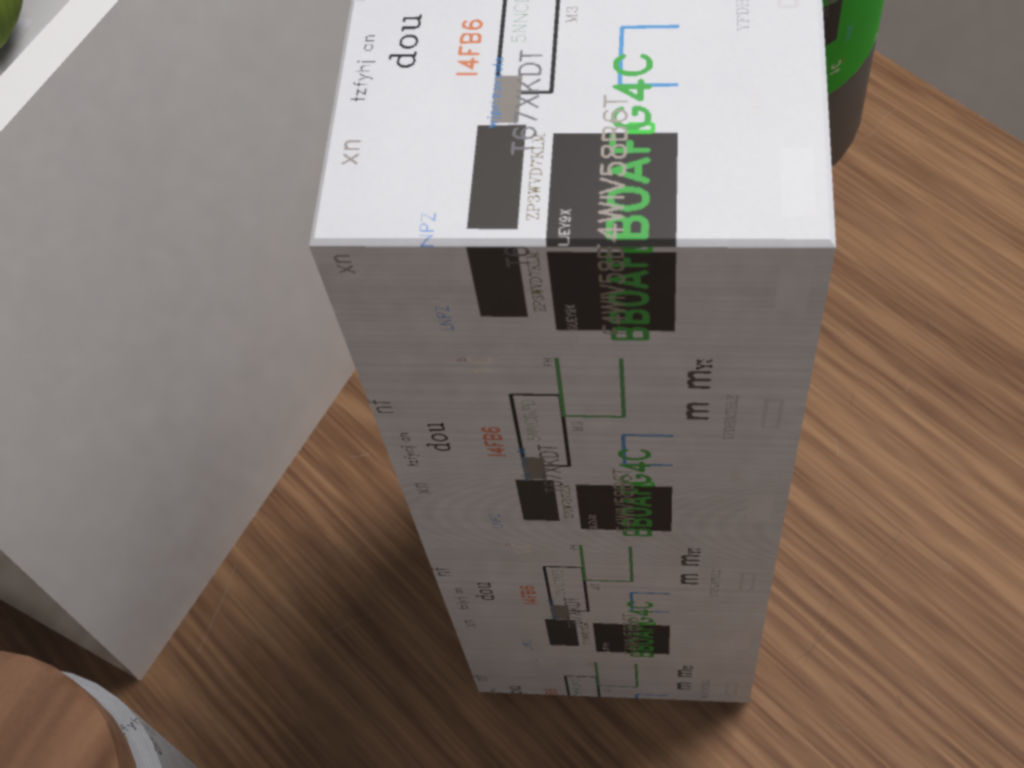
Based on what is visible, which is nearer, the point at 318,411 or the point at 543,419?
the point at 543,419

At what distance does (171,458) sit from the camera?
33.8cm

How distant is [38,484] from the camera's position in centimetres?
29.4

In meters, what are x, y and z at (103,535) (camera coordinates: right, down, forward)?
(-0.096, 0.036, 0.325)

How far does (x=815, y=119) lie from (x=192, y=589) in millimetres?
246

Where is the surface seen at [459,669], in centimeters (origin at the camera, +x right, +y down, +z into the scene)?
(-1.4, 7.5, 36.3)

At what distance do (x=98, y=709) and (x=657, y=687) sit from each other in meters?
0.149

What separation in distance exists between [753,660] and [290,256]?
15.2 cm

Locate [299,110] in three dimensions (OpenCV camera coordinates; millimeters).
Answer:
(-50, -65, 327)

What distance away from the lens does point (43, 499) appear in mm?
298

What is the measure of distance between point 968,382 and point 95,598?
24.3cm

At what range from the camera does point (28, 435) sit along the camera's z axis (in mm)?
284

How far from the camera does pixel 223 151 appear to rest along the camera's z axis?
0.306 m

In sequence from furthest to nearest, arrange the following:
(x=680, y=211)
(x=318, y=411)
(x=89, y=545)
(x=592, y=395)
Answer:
1. (x=318, y=411)
2. (x=89, y=545)
3. (x=592, y=395)
4. (x=680, y=211)

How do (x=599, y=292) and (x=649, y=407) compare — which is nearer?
(x=599, y=292)

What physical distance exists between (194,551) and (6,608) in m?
0.061

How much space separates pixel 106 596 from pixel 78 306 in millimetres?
88

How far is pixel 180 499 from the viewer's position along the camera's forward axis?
0.350 m

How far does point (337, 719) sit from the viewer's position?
35.9 cm

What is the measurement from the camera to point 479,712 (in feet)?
1.170

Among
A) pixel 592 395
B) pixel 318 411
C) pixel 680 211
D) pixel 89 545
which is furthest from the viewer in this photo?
pixel 318 411

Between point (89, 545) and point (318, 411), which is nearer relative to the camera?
point (89, 545)

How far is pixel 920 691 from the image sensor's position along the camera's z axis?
1.144 feet
